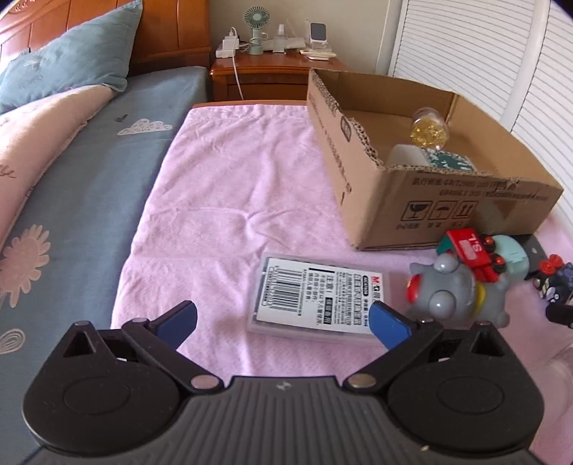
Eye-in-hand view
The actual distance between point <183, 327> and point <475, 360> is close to 12 cm.
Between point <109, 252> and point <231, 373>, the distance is 24 cm.
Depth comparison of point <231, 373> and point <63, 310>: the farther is point <63, 310>.
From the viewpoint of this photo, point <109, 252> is 28 cm away.
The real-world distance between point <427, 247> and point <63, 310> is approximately 38 cm.
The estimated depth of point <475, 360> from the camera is 6 cm.
